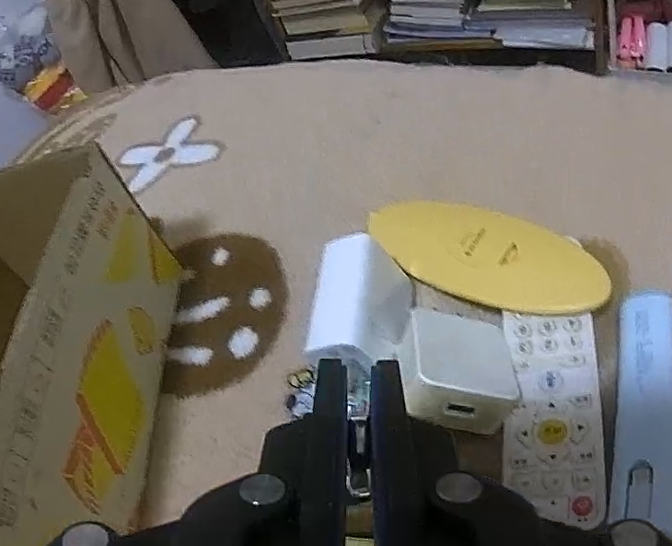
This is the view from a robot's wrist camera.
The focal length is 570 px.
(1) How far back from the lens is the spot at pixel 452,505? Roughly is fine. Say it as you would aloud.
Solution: three inches
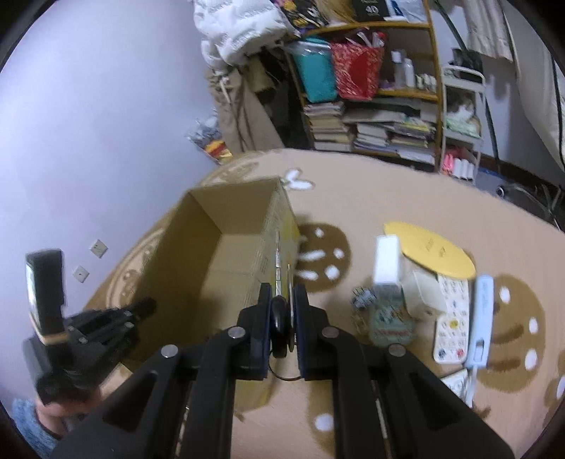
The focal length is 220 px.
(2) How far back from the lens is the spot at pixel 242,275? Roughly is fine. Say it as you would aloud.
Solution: twelve inches
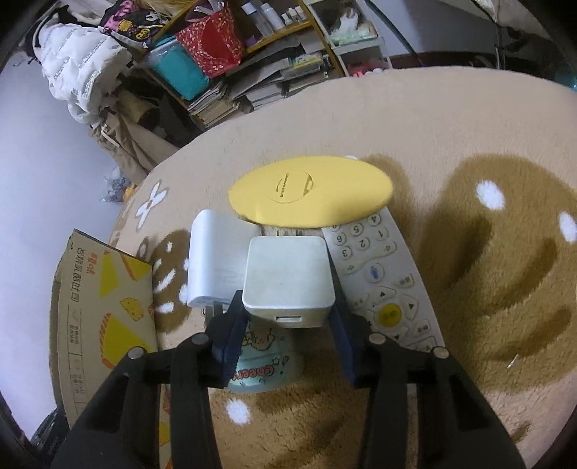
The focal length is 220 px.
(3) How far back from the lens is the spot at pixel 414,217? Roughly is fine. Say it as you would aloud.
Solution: five inches
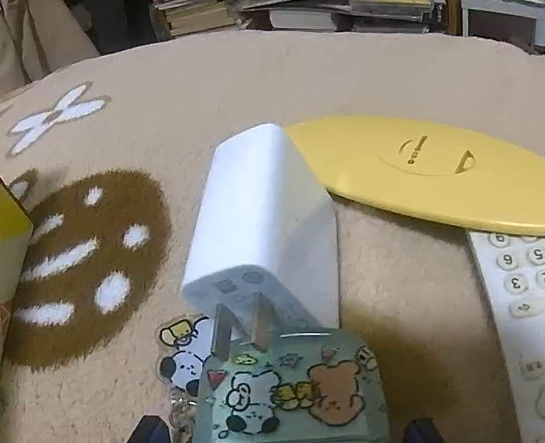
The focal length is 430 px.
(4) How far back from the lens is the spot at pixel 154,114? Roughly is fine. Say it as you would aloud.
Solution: ten inches
